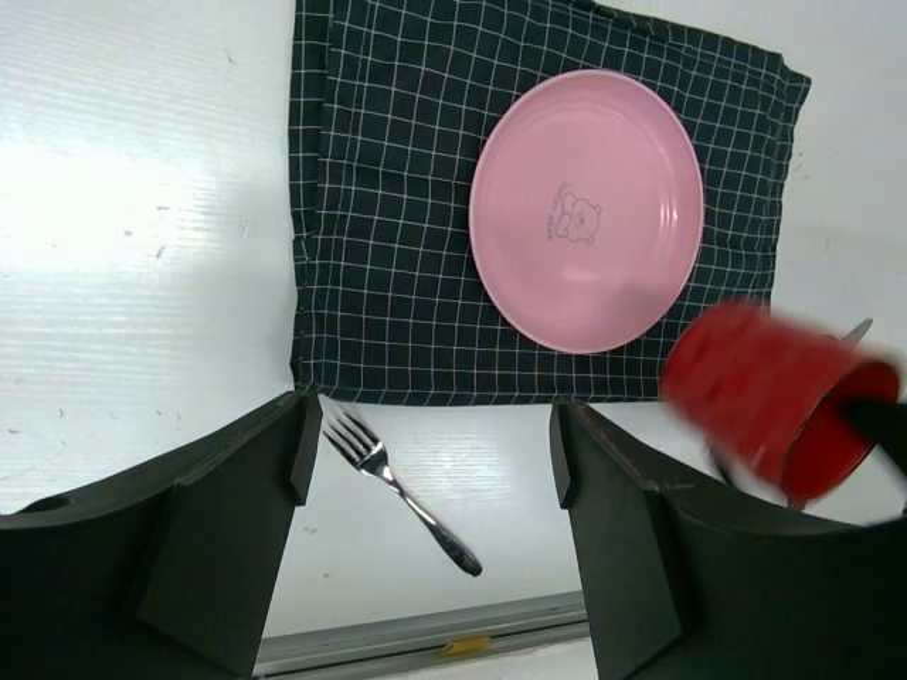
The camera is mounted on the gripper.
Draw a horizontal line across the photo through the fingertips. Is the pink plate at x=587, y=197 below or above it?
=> Above.
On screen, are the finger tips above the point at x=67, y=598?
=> Yes.
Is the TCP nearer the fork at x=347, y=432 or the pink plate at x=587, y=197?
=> The fork.
